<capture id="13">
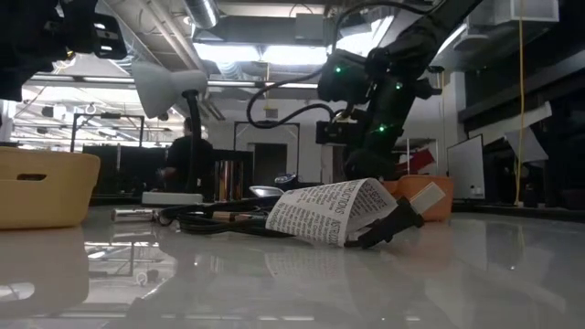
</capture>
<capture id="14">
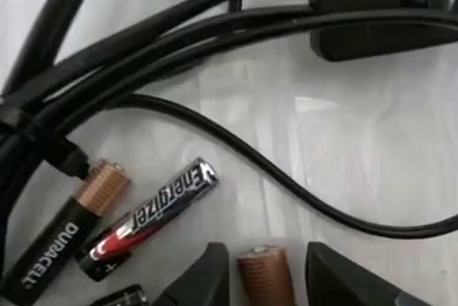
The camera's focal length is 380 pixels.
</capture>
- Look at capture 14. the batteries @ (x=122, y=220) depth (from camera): 10 cm
